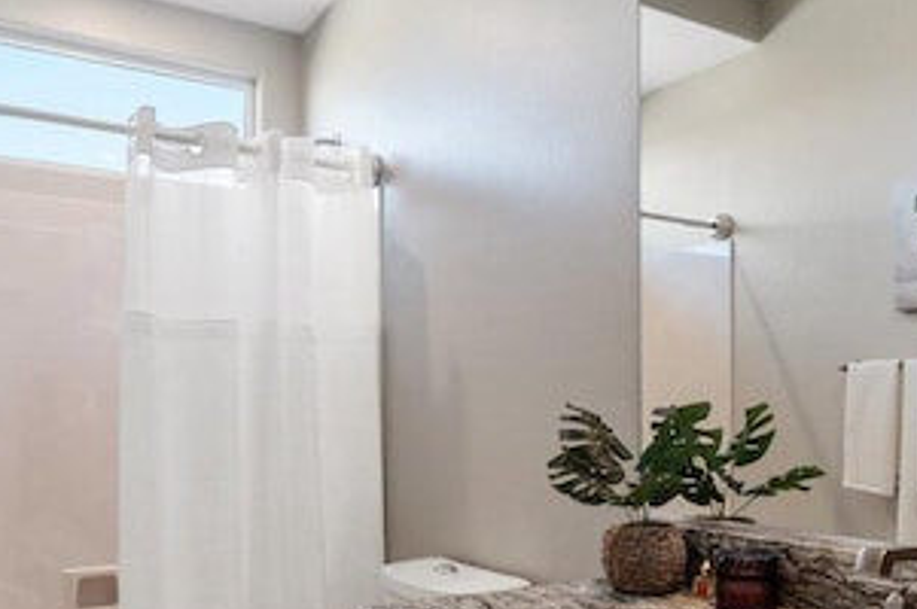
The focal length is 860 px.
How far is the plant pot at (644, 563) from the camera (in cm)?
137.0
